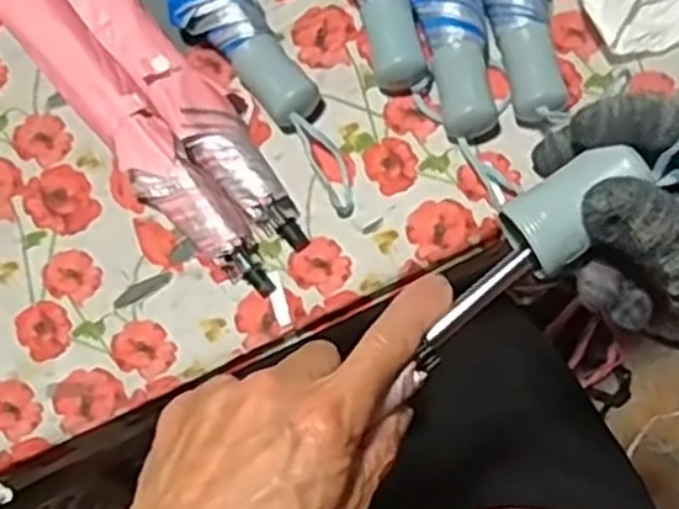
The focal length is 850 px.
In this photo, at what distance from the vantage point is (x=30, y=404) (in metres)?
0.59

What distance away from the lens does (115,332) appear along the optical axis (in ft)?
1.96

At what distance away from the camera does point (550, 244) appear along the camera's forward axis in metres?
0.35

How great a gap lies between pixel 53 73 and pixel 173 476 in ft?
1.34

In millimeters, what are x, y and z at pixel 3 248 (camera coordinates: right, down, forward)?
(-240, -2, 623)

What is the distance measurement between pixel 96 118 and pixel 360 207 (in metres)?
0.20

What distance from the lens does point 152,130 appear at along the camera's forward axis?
1.989 ft

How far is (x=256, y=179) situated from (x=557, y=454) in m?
0.29

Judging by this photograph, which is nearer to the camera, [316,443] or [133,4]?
[316,443]

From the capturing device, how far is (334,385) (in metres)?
0.33

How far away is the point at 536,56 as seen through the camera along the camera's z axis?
0.60 m

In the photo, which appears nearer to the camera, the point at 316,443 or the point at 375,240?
the point at 316,443

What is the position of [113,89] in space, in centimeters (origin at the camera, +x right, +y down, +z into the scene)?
(-15.7, -11.3, 61.9)

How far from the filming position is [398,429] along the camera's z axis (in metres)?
0.36

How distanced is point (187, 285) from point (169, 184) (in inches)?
2.77

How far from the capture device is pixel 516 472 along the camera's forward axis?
0.60 meters

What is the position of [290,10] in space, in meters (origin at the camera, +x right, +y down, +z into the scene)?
(-0.036, -0.181, 0.666)

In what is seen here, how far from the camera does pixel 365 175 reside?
2.024 feet

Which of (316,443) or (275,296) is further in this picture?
(275,296)

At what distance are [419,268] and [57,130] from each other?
288 mm

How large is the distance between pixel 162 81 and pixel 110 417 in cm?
23.6
